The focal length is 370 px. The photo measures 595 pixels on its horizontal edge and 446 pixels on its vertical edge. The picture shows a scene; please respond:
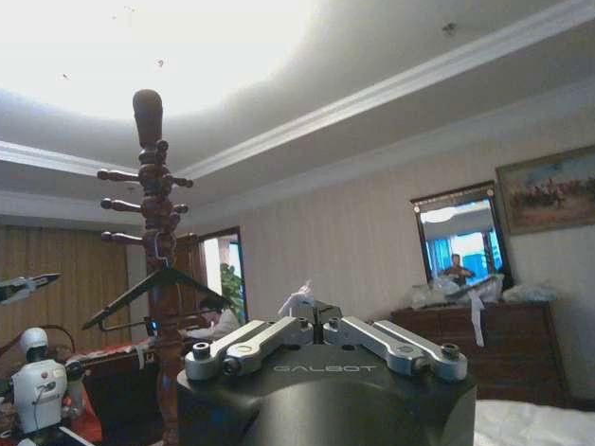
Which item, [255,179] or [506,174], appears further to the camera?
[255,179]

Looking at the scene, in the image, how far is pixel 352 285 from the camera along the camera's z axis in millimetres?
3981

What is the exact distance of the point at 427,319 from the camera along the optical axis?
302.8cm

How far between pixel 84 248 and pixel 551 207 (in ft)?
17.232

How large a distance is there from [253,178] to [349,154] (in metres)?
1.159

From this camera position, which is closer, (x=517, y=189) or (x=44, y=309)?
(x=517, y=189)

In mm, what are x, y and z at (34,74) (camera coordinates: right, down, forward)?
(-1553, -881, 2170)

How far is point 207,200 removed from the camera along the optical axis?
505.8 centimetres

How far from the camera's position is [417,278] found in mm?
3589

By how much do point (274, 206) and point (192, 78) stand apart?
2.422m

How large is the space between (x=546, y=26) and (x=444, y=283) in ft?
6.636

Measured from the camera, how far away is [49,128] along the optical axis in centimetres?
282.2

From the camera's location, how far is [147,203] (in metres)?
0.994

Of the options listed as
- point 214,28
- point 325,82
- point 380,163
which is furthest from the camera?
point 380,163

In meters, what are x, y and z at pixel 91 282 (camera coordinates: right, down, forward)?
(-2.735, 0.794, 4.869)

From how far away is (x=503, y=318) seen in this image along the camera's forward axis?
8.920ft

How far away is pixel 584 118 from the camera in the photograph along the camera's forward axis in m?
2.919

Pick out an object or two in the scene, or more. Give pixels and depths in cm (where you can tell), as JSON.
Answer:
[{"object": "hanger", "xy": [150, 284]}, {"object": "stand", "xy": [155, 243], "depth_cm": 98.2}]
